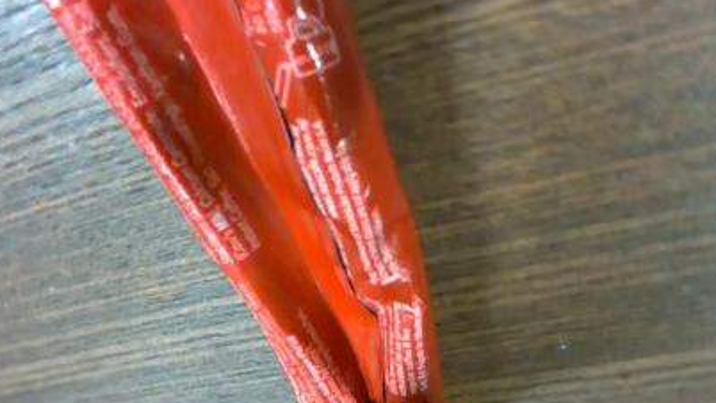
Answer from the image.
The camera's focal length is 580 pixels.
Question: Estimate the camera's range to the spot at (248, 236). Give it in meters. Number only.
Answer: 0.078

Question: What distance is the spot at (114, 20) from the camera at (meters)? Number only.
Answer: 0.070

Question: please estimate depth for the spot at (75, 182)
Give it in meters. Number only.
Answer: 0.088

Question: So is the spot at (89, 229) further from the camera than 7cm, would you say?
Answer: Yes.

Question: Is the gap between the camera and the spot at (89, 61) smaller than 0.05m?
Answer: No.

